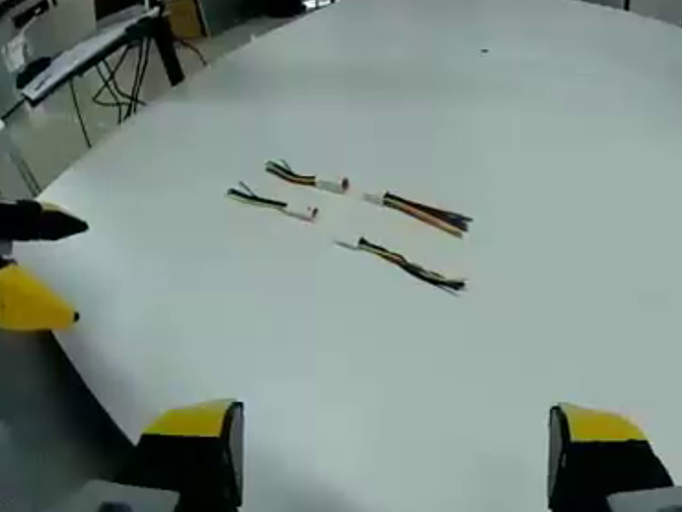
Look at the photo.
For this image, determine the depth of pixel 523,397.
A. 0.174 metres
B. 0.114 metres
A. 0.174 metres
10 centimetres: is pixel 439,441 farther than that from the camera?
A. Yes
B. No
A. Yes
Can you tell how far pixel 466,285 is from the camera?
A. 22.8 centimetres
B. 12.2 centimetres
A. 22.8 centimetres
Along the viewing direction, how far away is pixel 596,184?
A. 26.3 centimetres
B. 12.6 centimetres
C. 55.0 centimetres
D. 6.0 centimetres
A. 26.3 centimetres
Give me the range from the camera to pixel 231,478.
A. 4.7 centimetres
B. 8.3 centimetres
B. 8.3 centimetres
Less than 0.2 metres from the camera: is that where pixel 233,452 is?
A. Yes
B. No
A. Yes
